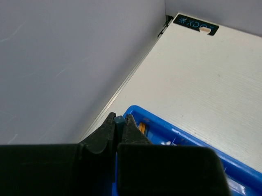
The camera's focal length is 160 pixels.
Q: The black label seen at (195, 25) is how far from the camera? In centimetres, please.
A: 40.9
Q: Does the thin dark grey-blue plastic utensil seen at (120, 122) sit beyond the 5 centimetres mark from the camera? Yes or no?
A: Yes
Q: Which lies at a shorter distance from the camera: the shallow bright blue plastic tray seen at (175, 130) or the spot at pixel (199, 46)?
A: shallow bright blue plastic tray seen at (175, 130)
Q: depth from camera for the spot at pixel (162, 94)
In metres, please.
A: 0.365
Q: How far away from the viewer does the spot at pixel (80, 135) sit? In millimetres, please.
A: 408
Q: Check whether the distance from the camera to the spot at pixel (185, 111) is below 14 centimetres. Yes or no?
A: No
